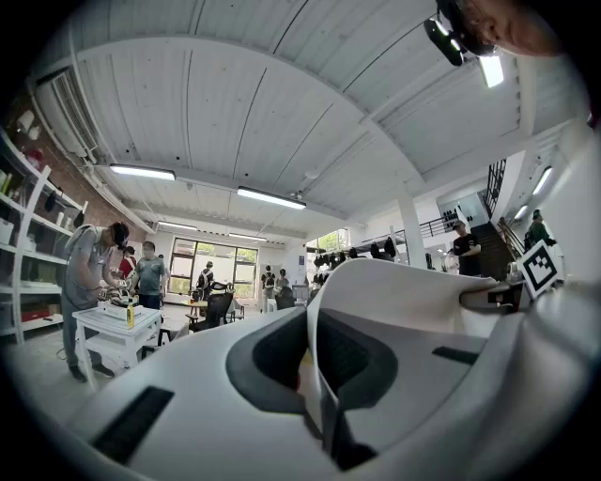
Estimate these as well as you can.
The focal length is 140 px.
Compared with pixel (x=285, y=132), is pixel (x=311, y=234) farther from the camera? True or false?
True
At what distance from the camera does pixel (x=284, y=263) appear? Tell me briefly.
Estimated at 547 centimeters.
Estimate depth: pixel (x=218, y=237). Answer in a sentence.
That's 466 centimeters.
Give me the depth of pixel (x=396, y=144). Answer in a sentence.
I'd estimate 131 centimeters.
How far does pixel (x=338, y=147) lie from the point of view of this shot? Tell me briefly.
Close to 164 centimeters.
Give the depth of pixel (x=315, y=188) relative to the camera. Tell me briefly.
253 centimeters from the camera.
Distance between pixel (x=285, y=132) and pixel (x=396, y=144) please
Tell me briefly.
Straight line: 133 centimeters.
